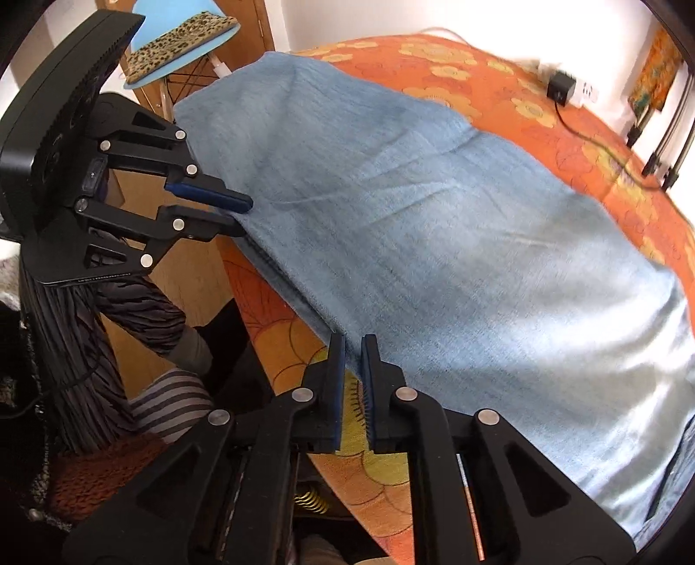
The depth of the surface at (308, 437) is 6 centimetres.
Looking at the surface at (483, 415) and the surface at (435, 54), what sits nearer the lens is the surface at (483, 415).
From the look of it, the surface at (220, 123) is 24 centimetres from the camera.
